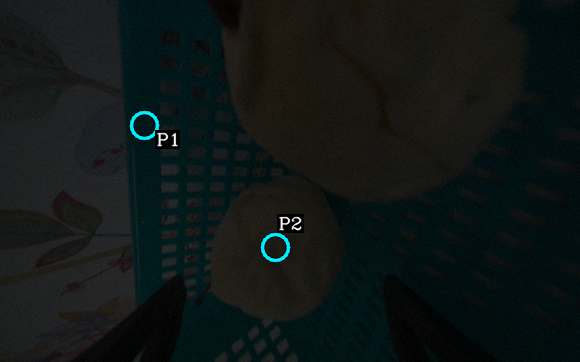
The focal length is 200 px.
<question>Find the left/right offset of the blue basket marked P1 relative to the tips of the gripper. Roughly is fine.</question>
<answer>Looks like 0.07 m to the left.</answer>
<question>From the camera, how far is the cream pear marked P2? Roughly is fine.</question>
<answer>Around 0.09 m.</answer>
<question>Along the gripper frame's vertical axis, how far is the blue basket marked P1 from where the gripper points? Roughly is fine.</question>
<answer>Jog 0.06 m up.</answer>
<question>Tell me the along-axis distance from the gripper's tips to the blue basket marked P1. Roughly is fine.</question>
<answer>About 0.04 m.</answer>
